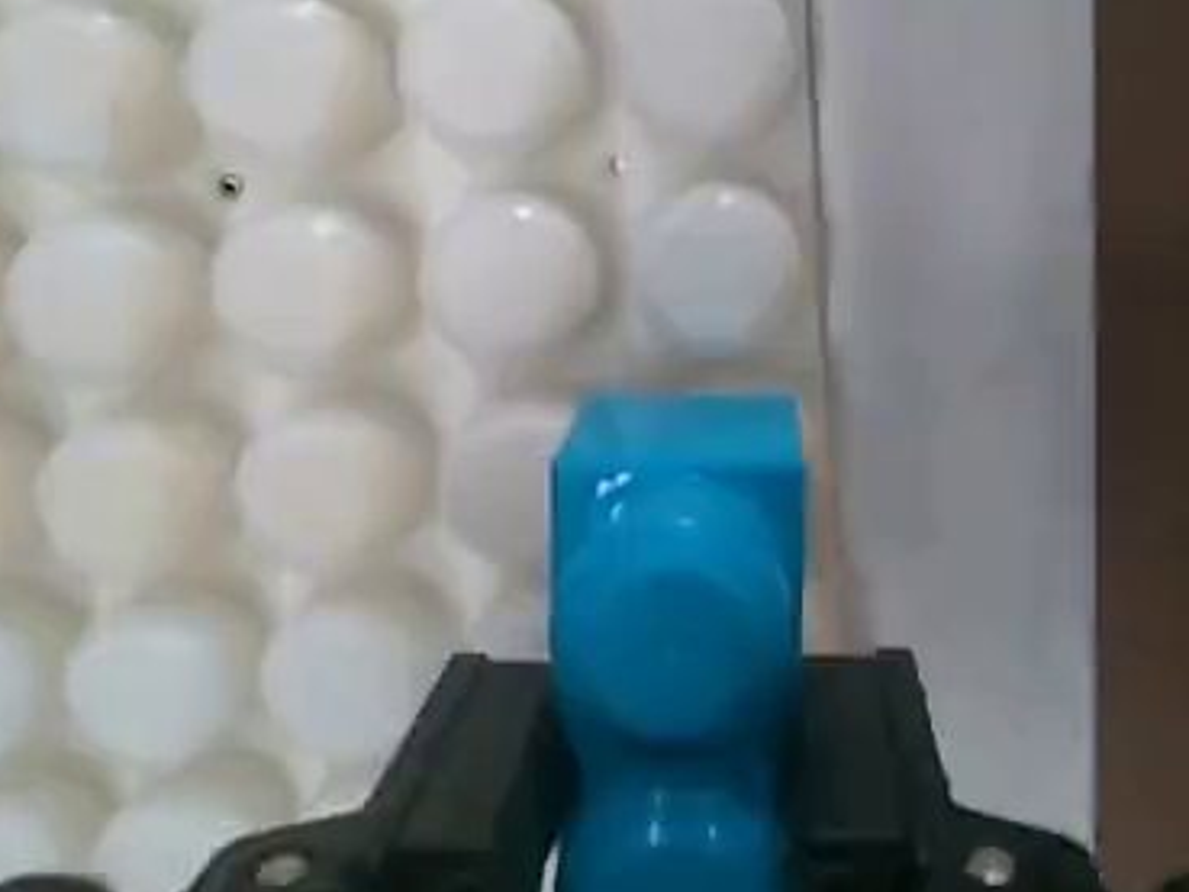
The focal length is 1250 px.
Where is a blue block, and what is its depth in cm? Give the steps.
Pixel: (675, 645)
Opposite edges: (565, 737), (784, 737)
Apparent size = 784 - 565 = 219 px
Actual size ≈ 2.2 cm
Depth = focal length · actual size / apparent size = 1250 · 2.2 / 219 = 12.6 cm
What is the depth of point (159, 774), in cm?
20.4
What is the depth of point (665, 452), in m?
0.131
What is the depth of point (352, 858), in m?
0.098
